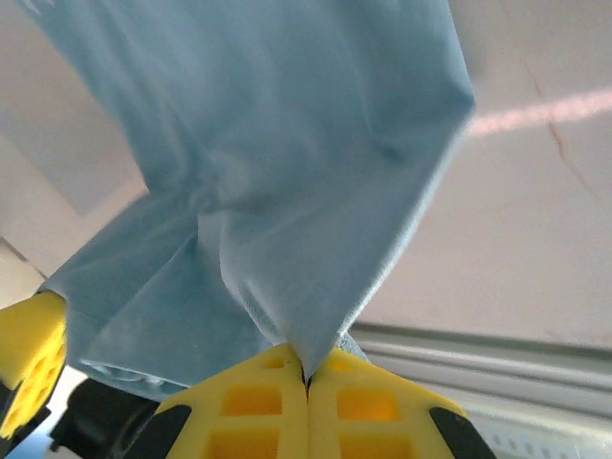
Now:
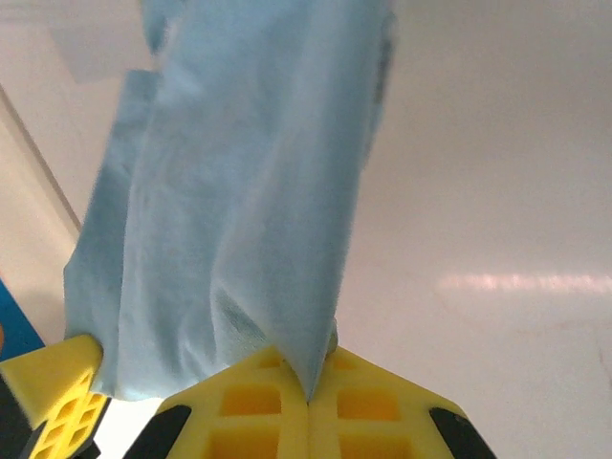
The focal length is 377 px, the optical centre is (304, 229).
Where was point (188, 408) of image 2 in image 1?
on the gripper
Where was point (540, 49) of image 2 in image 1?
out of view
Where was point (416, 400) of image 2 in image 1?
on the gripper
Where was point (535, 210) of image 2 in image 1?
out of view
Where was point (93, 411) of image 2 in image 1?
moved
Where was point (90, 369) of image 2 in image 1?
moved
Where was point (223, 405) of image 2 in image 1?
on the gripper
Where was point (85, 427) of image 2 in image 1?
moved
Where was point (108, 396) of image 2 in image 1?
moved
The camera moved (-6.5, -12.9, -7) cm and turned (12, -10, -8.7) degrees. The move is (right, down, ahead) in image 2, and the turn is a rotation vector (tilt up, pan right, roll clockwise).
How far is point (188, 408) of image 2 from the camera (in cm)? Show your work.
Match in image 1: it moves with the camera, so can't triangulate
Estimated depth ≈ 6.2 cm
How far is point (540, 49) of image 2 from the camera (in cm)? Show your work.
Match in image 1: out of view, so can't triangulate
Estimated depth ≈ 13.5 cm
